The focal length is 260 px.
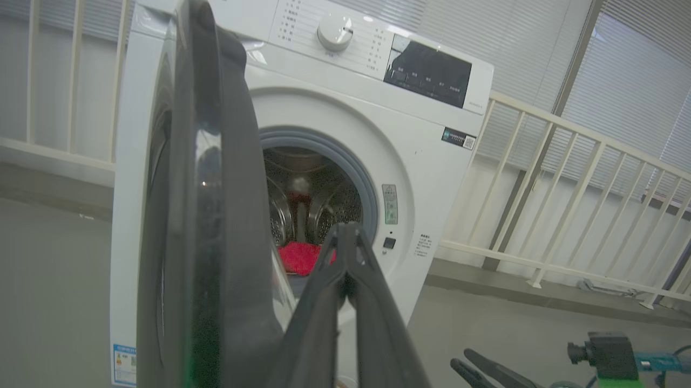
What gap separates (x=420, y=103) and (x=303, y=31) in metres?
0.220

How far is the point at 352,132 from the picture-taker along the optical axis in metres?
0.448

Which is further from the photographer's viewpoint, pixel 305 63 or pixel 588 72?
pixel 588 72

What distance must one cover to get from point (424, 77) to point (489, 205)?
52.67 inches

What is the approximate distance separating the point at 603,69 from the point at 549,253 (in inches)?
44.13

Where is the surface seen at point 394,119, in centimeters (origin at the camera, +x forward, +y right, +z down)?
(43.8, 8.1, -14.6)

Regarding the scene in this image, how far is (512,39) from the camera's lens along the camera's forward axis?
1.381 meters

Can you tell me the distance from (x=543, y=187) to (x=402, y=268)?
1457 millimetres

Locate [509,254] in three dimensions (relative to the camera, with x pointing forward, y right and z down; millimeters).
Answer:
(1535, 973, 288)

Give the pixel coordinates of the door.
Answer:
(205, 215)

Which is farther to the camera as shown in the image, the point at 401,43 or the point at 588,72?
the point at 588,72

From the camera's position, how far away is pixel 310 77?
414 millimetres

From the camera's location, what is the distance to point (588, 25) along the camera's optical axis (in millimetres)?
1374

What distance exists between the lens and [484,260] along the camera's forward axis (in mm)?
1611

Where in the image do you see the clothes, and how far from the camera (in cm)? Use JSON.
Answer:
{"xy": [299, 255], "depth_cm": 59.0}

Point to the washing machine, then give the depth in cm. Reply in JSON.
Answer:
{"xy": [421, 162], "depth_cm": 45.8}

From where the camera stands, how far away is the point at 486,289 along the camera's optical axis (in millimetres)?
1489

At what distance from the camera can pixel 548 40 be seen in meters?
1.390

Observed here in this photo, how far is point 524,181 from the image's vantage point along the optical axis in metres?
1.487
